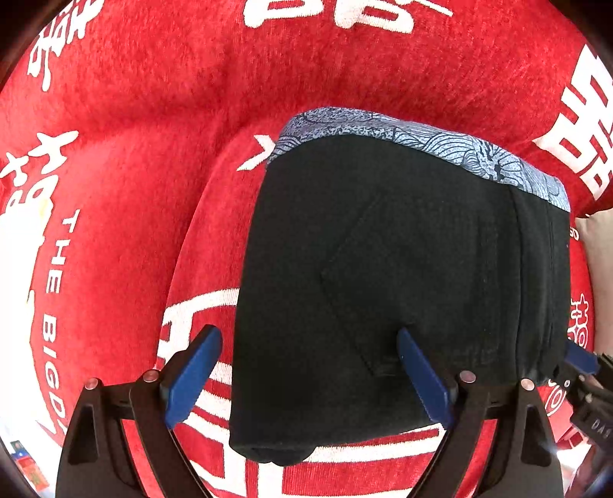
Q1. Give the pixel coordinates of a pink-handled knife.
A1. I can't see the pink-handled knife here.

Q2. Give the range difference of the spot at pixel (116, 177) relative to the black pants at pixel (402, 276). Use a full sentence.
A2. Along the optical axis, the spot at pixel (116, 177) lies beyond the black pants at pixel (402, 276) by 3.2 inches.

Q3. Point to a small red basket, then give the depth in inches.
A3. I don't see any small red basket in this image.

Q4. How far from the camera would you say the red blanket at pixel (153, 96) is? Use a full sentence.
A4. The red blanket at pixel (153, 96) appears at a camera distance of 6.7 inches.

